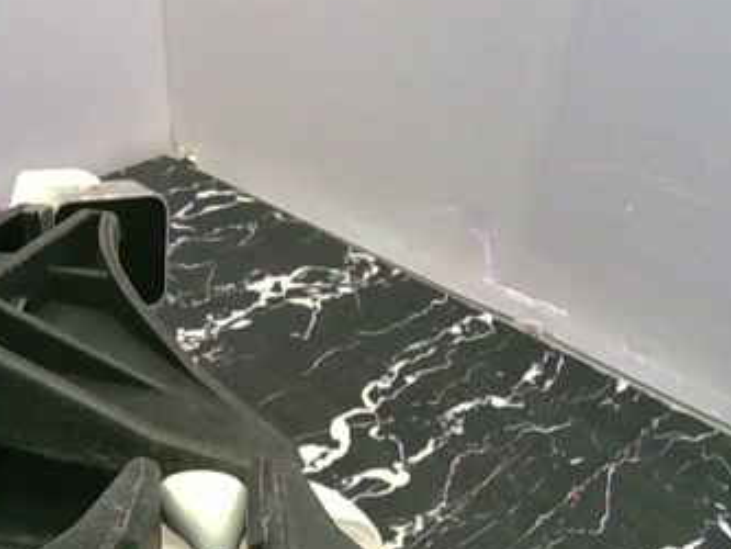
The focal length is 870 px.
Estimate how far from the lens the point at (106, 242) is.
approx. 9.1 in
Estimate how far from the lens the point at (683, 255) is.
approx. 22.3 in
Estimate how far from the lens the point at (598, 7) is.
approx. 22.0 in
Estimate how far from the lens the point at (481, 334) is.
approx. 24.1 in
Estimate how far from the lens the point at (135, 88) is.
approx. 32.4 in
